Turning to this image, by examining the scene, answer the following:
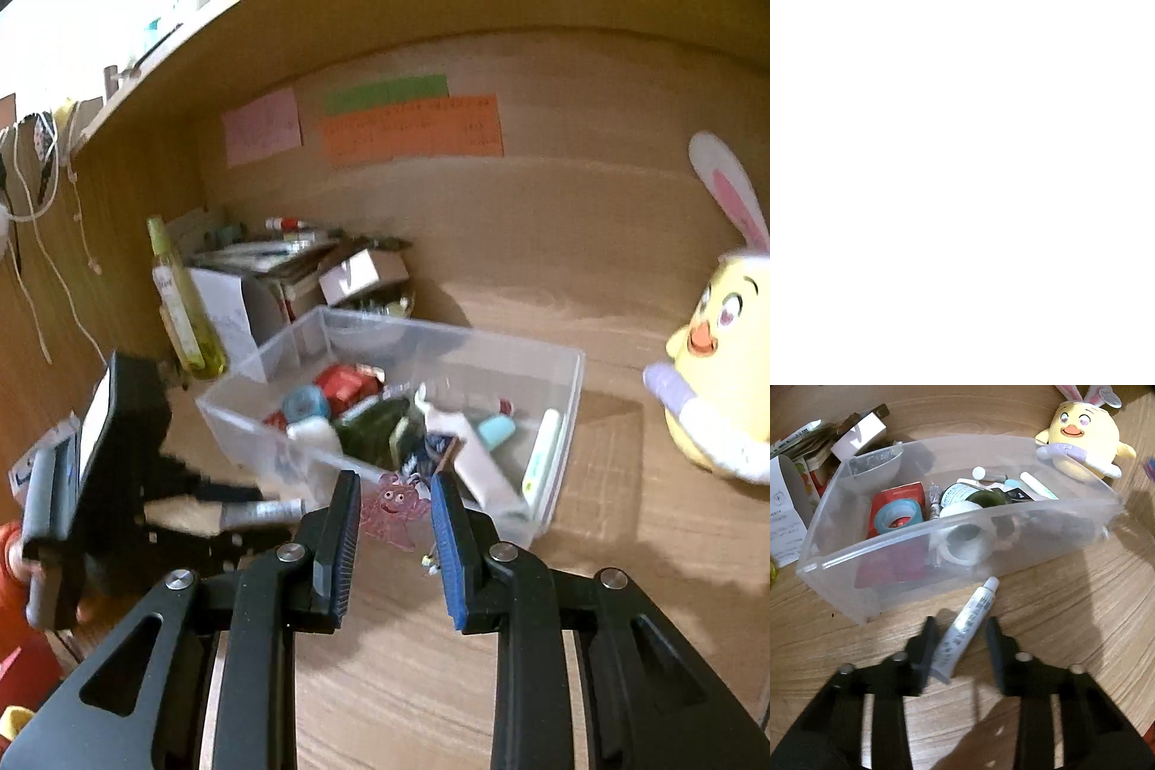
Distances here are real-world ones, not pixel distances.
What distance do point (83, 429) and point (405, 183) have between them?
0.36 metres

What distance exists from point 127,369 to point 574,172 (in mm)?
370

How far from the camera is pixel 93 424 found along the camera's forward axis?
131 mm

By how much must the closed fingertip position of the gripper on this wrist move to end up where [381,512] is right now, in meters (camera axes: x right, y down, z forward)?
(-0.005, 0.006, -0.003)

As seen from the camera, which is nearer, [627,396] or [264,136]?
[627,396]

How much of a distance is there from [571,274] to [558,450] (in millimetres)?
221

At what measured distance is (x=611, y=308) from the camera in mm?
314

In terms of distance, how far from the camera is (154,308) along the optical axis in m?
0.47

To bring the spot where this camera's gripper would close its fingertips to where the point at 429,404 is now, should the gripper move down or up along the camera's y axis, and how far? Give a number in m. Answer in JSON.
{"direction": "up", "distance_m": 0.023}

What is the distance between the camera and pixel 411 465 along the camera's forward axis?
0.24 m

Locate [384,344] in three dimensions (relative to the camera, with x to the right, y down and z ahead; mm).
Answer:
(0, -38, 343)

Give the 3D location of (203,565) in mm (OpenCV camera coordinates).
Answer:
(-99, 97, 163)

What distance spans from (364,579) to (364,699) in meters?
0.08

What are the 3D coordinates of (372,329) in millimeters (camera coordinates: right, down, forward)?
(-12, -52, 342)

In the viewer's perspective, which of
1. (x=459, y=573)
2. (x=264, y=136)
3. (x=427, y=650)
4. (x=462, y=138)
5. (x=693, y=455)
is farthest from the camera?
(x=264, y=136)

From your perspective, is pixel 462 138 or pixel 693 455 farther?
pixel 462 138

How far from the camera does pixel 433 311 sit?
428 mm

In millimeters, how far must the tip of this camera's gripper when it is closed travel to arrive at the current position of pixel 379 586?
117

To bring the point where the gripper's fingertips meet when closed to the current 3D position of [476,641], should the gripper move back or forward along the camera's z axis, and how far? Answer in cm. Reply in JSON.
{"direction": "forward", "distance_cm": 3.8}

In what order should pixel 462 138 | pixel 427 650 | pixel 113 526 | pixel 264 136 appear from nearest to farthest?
1. pixel 113 526
2. pixel 427 650
3. pixel 462 138
4. pixel 264 136

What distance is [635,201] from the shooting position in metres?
0.24

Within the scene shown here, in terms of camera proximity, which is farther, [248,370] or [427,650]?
[248,370]

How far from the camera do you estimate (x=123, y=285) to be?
1.362 ft

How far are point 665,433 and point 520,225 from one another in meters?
0.24

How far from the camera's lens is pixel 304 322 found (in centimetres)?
34.7

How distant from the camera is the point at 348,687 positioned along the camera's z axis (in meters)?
0.15

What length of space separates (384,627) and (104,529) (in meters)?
0.16
